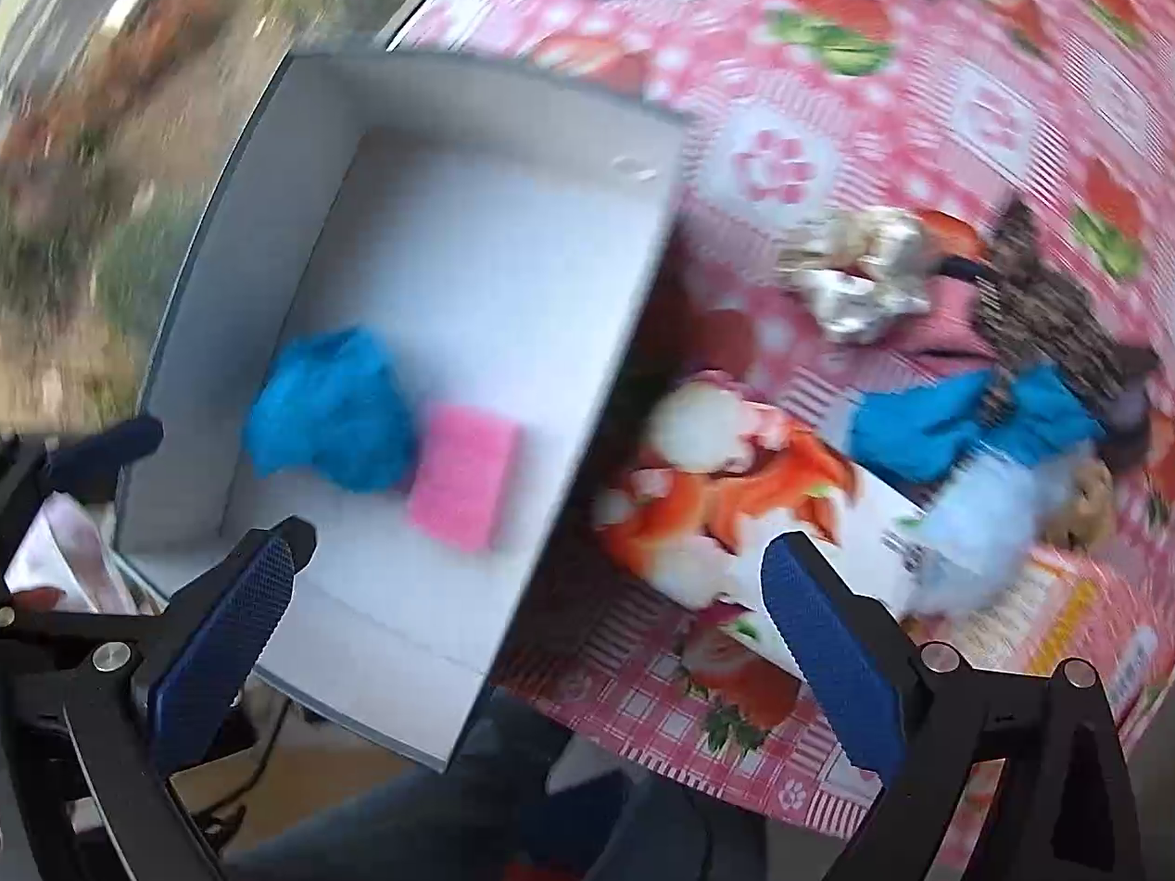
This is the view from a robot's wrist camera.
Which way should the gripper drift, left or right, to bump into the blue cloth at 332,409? Left
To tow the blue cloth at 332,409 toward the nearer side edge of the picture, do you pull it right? No
